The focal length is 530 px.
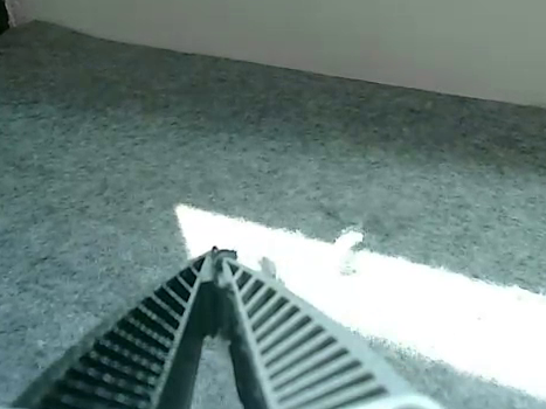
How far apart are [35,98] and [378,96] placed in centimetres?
27.8

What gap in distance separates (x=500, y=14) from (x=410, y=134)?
11.2 centimetres

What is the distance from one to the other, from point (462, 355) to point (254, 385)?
174 mm

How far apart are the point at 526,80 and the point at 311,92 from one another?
0.538ft

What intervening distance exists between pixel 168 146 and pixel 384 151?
150 mm

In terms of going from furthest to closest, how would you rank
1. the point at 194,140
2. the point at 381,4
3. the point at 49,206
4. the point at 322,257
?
the point at 381,4
the point at 194,140
the point at 49,206
the point at 322,257

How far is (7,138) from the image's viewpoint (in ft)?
1.216

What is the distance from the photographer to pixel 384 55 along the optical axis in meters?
0.438

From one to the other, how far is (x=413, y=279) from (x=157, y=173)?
0.172 meters

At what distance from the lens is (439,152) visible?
0.368m

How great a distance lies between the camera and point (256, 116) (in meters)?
0.402

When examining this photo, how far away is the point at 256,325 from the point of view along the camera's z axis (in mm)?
106

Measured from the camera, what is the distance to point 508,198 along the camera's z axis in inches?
13.01

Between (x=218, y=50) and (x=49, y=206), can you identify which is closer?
(x=49, y=206)

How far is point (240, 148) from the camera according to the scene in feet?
1.201

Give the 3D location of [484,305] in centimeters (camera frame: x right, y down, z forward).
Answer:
(10.2, 4.9, 26.4)

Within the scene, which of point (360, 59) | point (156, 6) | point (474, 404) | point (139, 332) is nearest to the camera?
point (139, 332)

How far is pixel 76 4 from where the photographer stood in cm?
50.7

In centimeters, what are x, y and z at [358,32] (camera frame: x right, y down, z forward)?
(7.0, -14.2, 43.3)

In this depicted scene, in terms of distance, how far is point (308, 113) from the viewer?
0.407 meters

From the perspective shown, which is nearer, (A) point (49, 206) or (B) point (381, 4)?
(A) point (49, 206)

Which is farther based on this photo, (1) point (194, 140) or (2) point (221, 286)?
(1) point (194, 140)

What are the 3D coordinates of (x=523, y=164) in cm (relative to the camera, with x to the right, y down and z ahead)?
(16.5, -2.7, 35.9)
